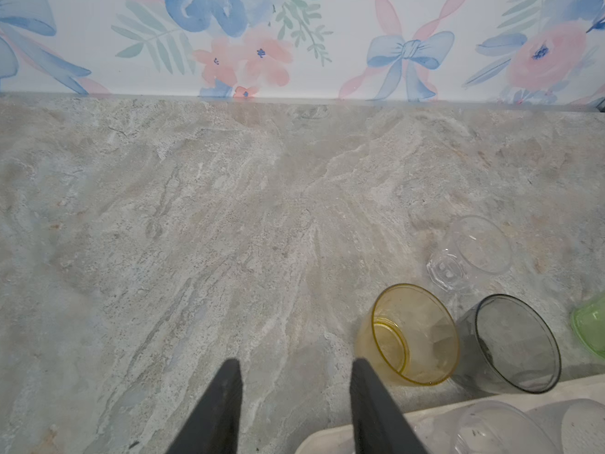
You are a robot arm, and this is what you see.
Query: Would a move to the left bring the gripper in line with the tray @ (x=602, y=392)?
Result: no
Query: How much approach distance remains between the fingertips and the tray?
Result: ~14.0 cm
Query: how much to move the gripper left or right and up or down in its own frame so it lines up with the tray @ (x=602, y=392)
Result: 32.3 cm to the right, 23.1 cm down
